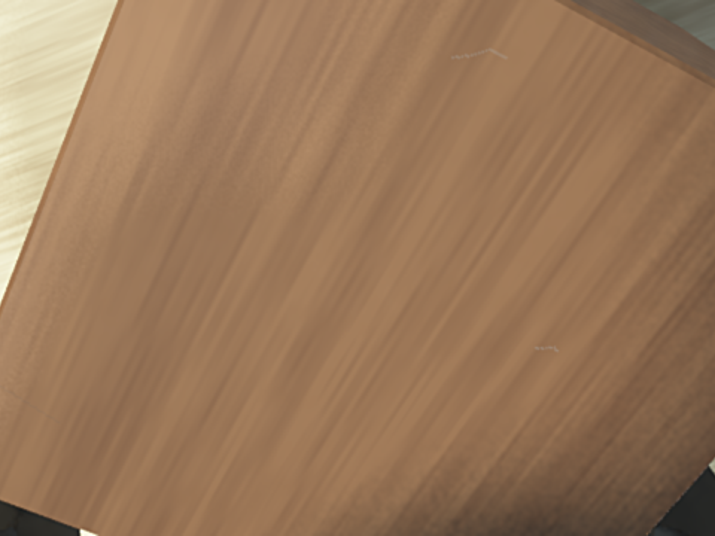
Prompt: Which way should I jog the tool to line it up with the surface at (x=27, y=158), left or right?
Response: Left, I think.

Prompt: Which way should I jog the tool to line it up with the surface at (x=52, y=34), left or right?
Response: Left, I think.

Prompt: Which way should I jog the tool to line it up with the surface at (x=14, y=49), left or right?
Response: Left, I think.

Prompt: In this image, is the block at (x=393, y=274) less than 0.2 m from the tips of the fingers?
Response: yes

